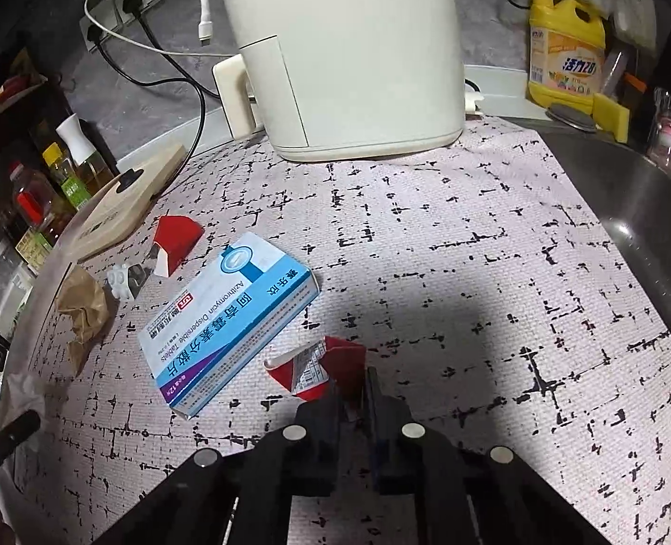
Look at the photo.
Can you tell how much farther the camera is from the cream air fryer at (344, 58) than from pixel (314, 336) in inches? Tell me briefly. Something like 1.0 in.
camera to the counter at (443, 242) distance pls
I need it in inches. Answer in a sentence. It's 6.9 in away.
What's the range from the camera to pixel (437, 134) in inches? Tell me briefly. 8.9 in.
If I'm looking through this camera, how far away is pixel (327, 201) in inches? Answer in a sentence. The depth is 9.0 in.
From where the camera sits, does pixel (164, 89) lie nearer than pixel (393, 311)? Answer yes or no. No.
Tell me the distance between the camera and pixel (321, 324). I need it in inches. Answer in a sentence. Its depth is about 6.1 in.
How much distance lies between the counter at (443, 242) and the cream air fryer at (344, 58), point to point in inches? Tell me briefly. roughly 6.2 in
